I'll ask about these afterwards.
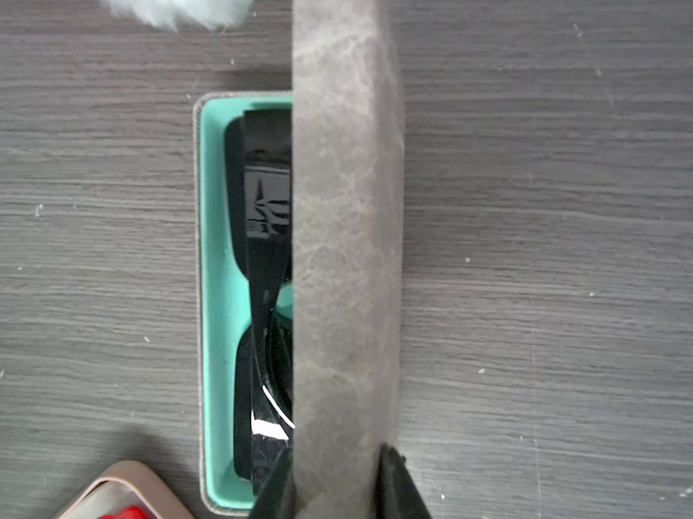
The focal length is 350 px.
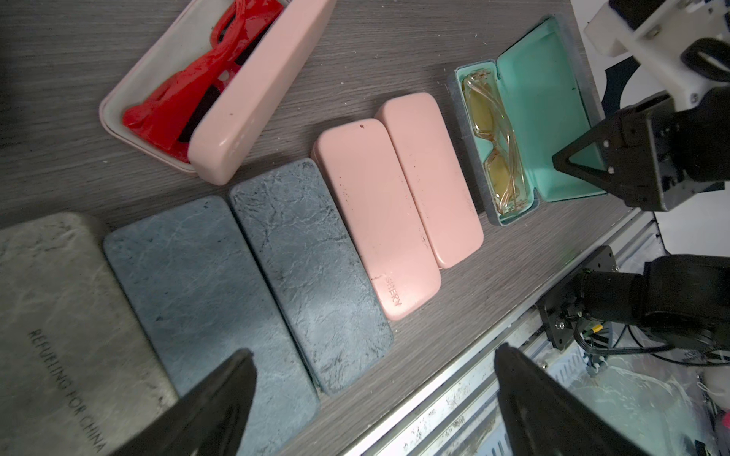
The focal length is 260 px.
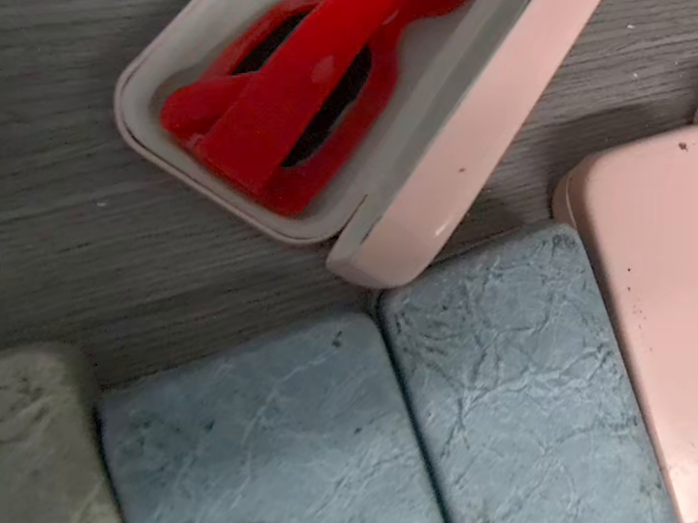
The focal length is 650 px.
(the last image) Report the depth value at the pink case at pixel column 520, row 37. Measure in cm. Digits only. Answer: 14.7
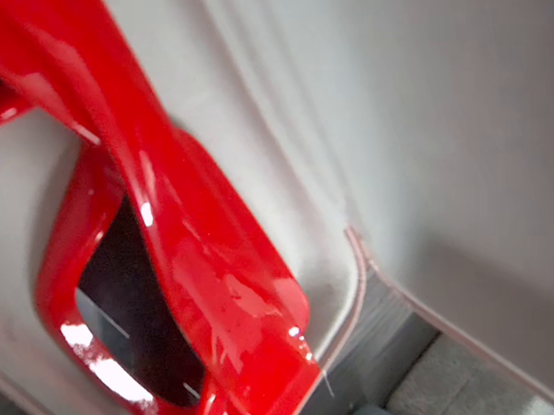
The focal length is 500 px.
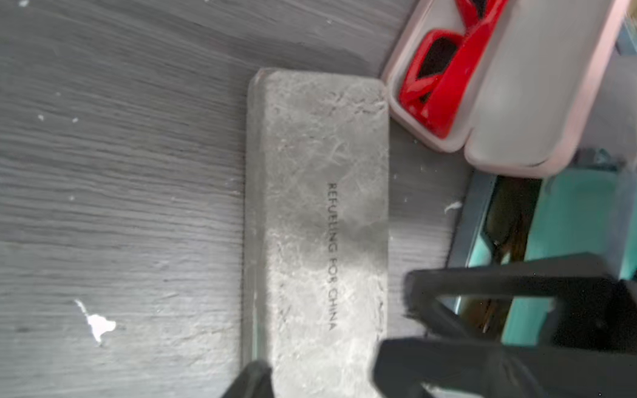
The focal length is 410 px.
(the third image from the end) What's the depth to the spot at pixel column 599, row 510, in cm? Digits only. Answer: 19.2
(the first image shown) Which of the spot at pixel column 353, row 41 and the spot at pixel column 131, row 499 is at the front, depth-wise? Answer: spot at pixel column 353, row 41
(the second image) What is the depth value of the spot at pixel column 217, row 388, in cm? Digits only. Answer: 7.4
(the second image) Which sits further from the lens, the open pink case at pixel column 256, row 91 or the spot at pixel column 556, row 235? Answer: spot at pixel column 556, row 235
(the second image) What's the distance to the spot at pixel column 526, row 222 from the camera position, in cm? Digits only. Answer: 34.8
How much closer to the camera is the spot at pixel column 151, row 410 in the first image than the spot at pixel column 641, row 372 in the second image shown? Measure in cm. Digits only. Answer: 25.5
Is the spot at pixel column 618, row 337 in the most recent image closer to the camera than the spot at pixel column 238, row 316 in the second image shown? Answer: yep
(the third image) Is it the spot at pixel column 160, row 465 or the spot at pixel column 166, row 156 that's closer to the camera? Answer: spot at pixel column 160, row 465
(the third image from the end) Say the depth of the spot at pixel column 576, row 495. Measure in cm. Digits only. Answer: 19.1
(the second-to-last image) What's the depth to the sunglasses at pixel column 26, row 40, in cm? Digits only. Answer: 5.7
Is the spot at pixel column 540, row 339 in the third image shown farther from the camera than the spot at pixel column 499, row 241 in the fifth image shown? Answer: nope
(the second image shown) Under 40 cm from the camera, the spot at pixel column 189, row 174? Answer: yep
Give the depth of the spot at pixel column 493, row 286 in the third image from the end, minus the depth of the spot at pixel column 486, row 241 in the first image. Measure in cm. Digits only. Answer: 4.3
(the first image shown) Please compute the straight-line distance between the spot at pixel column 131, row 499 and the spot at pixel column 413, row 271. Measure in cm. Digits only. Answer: 16.8
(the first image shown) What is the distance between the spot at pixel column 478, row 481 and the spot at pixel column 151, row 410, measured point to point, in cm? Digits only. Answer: 15.5
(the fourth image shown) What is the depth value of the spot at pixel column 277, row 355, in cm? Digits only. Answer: 10.2
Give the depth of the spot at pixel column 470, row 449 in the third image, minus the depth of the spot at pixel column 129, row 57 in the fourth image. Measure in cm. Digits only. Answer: 12.1
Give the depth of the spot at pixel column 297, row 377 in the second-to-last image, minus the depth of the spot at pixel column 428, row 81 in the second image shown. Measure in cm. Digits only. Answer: -19.1
